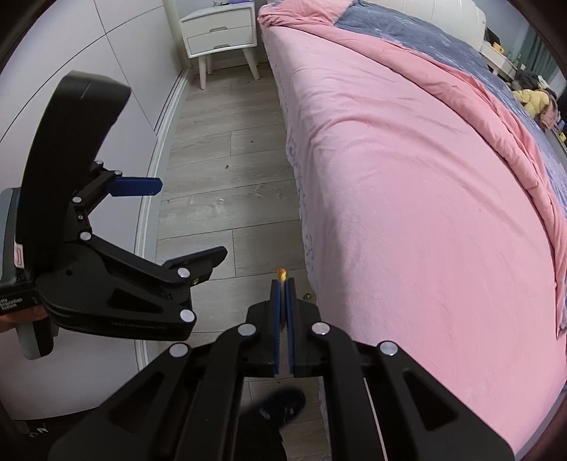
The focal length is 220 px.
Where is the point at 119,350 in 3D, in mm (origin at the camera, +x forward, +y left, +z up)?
(391, 434, -313)

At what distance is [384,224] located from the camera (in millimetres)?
203

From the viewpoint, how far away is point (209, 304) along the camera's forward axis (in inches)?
24.06

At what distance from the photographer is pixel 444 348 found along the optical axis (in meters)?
0.145

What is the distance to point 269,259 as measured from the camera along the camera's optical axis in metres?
0.656

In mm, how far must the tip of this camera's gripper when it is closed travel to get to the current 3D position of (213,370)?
77

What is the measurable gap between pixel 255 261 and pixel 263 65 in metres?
1.350

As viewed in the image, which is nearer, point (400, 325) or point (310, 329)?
point (310, 329)

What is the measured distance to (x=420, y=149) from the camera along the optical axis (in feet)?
0.814

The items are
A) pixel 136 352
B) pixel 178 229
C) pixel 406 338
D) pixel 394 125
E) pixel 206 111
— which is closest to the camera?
pixel 406 338

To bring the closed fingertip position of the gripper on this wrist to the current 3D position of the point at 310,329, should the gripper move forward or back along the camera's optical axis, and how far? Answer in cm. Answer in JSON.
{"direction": "back", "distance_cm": 5.1}

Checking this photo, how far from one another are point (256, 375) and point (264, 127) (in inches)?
38.51

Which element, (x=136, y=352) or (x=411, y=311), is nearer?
(x=411, y=311)

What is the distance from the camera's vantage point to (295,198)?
733 millimetres

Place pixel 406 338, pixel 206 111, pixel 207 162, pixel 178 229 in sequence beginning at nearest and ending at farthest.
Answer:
pixel 406 338 < pixel 178 229 < pixel 207 162 < pixel 206 111

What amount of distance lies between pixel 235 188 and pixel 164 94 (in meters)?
0.718

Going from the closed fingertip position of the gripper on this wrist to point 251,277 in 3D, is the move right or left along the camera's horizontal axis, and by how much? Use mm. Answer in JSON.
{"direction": "left", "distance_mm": 92}

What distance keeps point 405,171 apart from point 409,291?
0.148m

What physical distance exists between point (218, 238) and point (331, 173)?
52.9cm

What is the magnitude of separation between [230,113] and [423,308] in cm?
109.2

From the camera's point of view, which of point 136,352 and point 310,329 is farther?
point 136,352

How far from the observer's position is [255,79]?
107.2cm

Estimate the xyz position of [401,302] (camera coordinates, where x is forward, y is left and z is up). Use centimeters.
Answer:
(17.0, -11.1, -6.3)

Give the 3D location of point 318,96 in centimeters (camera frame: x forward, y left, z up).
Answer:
(29.4, -6.0, 22.3)

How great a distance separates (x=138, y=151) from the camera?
618 mm

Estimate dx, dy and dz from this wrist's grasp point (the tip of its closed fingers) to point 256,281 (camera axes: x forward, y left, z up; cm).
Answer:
(50.3, 7.5, -10.6)

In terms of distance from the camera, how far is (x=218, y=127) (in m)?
0.897
